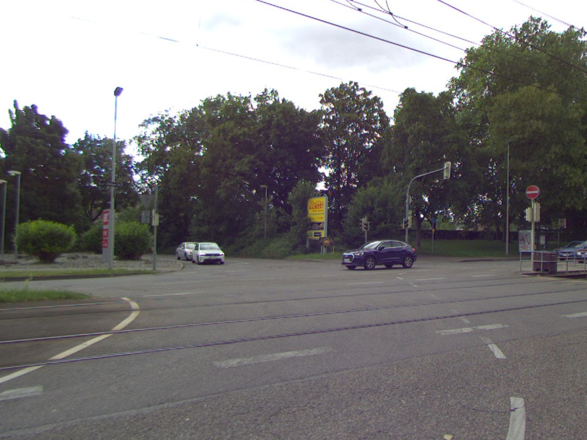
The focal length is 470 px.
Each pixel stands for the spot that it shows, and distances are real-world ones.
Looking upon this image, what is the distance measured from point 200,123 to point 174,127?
173 inches

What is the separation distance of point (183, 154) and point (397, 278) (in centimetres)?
3870

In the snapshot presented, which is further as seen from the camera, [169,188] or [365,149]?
[169,188]

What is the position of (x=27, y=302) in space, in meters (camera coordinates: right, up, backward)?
(-4.75, -1.43, -8.93)

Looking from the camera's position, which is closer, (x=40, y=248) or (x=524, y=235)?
(x=40, y=248)

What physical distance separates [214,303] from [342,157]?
1657 inches

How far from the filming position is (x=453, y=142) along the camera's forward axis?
39.4 meters

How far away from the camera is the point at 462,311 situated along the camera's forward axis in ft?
25.6

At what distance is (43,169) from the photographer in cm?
4970

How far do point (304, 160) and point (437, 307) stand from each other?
41.6 meters

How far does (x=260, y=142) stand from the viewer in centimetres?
4918

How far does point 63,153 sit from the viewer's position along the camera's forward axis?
45587mm

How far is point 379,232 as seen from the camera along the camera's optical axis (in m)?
37.1

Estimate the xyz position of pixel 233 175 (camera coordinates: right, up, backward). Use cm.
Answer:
(-575, 411, -4620)

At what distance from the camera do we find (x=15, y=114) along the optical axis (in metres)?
46.9

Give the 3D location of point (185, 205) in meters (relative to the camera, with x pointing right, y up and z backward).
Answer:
(-12.21, 1.65, -55.20)

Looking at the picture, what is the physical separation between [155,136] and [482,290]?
6036 centimetres

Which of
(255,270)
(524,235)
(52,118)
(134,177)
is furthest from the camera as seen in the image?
(134,177)

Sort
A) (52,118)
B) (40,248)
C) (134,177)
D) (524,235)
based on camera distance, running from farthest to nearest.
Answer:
(134,177), (52,118), (524,235), (40,248)

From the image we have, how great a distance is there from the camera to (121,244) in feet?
108

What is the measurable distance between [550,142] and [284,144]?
26699mm

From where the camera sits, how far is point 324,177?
4979cm

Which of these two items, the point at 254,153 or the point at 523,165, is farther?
the point at 254,153
